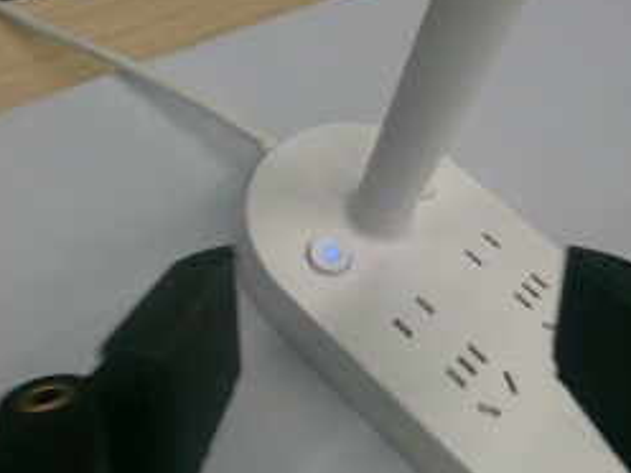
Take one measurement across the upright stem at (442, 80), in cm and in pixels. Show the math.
Actual size ≈ 2.1 cm
Edge pixels: (407, 62), (475, 97)
Size in pixels = sqrt((475 - 407)^2 + (97 - 62)^2) = 76 px
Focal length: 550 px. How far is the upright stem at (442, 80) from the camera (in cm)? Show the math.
Depth = focal length * actual size / size in pixels = 550 * 2.1 / 76 = 15.2 cm
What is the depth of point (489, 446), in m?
0.17
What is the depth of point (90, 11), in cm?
31.1
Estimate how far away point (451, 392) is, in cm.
18.0
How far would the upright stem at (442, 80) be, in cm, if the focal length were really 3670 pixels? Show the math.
Depth = focal length * actual size / size in pixels = 3670 * 2.1 / 76 = 101.4 cm
